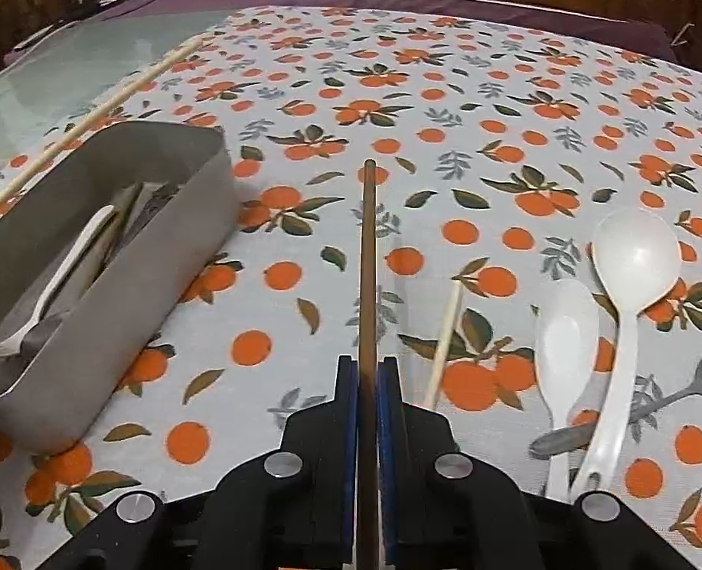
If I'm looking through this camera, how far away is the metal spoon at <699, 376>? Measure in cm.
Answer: Roughly 18.7 centimetres from the viewpoint.
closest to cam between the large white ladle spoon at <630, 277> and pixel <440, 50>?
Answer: Pretty sure it's the large white ladle spoon at <630, 277>.
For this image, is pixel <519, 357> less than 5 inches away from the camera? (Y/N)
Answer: N
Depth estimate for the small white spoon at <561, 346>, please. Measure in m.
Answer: Roughly 0.203 metres.
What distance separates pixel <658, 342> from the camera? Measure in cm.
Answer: Its depth is about 20.7 centimetres.
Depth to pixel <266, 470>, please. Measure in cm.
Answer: The camera is 7.9 centimetres from pixel <266, 470>.
